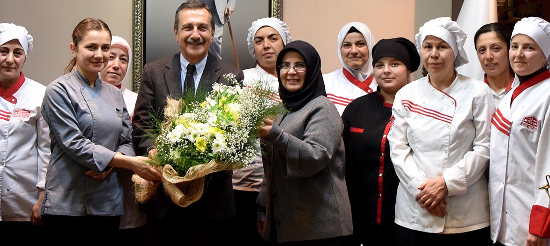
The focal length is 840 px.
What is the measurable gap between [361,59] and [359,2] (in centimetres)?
140

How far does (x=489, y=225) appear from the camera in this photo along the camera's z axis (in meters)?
3.80

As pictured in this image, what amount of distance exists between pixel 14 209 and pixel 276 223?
149 centimetres

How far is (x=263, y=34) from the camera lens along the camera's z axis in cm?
466

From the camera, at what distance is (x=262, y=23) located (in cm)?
471

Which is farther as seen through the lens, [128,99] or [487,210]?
[128,99]

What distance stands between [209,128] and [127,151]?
0.95 meters

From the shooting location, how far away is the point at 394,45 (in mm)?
4068

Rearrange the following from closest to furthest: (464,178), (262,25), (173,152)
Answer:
(173,152), (464,178), (262,25)

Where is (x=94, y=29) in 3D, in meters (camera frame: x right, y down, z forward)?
(-0.82, -0.42, 3.80)

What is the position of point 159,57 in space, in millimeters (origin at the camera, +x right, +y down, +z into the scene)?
(-807, -461, 5897)

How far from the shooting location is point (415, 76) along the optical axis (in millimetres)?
6144

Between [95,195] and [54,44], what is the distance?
241cm

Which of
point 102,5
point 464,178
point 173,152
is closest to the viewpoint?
point 173,152

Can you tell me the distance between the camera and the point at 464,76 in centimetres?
384

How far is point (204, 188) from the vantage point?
355 centimetres

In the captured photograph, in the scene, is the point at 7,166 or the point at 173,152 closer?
the point at 173,152

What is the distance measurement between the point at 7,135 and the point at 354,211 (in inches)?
71.8

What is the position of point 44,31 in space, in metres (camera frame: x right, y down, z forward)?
(-1.62, -0.64, 5.87)

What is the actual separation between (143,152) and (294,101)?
75cm

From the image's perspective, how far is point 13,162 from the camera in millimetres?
4306

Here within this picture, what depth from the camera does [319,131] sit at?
3568 millimetres

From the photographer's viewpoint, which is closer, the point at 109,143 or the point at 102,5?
the point at 109,143
